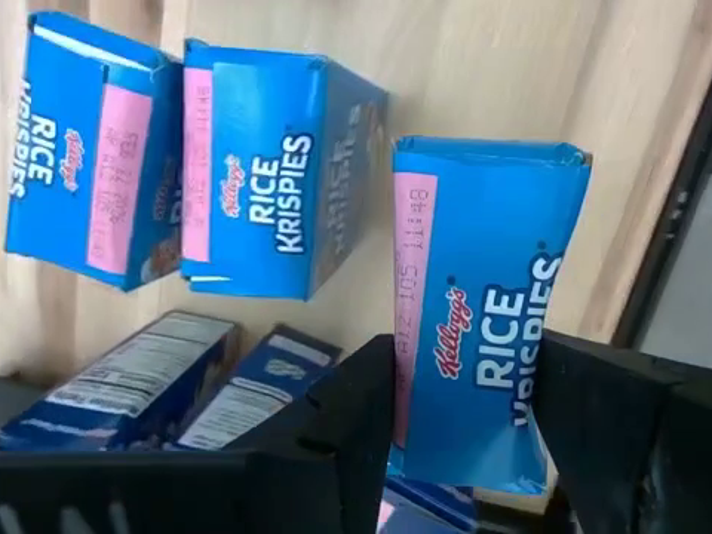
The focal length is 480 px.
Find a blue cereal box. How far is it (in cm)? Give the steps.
Position in the image: (484, 321)
Opposite edges: (478, 485), (493, 141)
Apparent size = √((493 − 478)² + (485 − 141)²) = 344 px
True size ≈ 6.9 cm
Depth = focal length × true size ÷ apparent size = 480 × 6.9 ÷ 344 = 9.6 cm
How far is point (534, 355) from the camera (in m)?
0.091
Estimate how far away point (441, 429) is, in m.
0.096
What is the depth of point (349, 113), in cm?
17.3
